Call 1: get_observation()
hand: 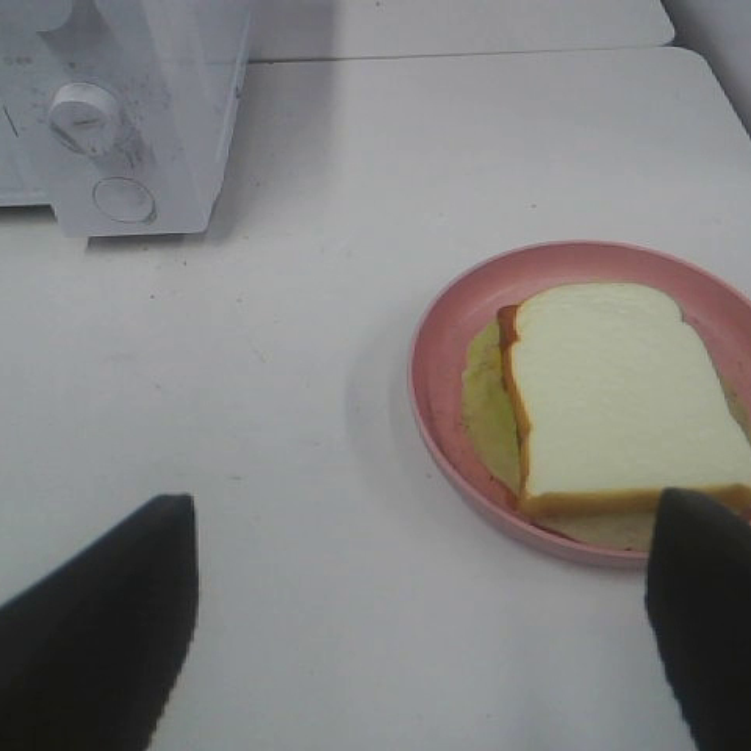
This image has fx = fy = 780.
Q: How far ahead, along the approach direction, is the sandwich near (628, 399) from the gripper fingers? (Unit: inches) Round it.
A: 9
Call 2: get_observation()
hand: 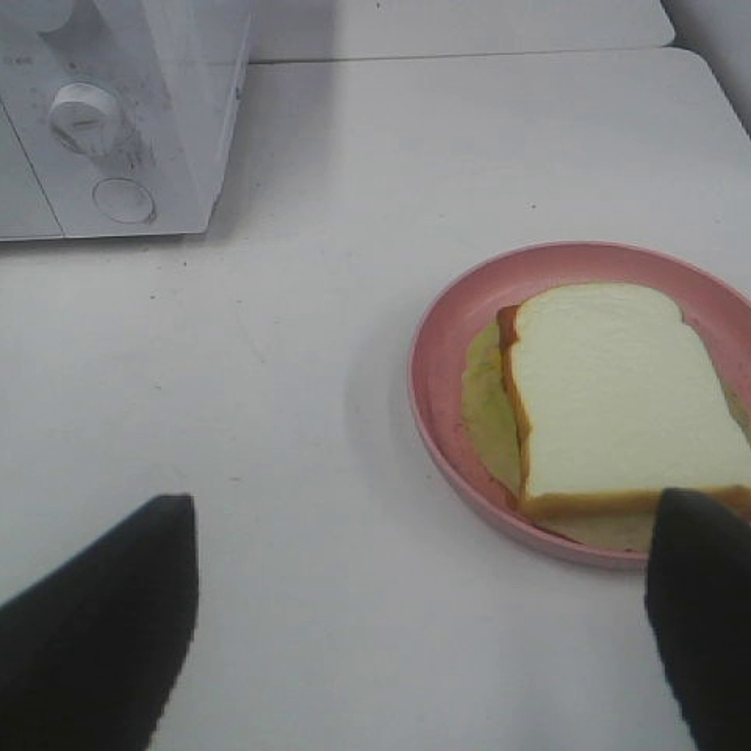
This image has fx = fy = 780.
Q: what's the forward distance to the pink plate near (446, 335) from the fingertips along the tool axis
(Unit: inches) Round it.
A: 13
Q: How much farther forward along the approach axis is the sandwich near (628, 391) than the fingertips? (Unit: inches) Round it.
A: 10
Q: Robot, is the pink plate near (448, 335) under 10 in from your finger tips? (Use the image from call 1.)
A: no
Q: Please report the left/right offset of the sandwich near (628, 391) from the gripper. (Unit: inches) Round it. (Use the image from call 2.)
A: right by 4
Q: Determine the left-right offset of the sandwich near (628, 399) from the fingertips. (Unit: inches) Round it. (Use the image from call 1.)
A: right by 4
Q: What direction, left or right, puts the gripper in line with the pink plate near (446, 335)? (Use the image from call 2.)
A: right
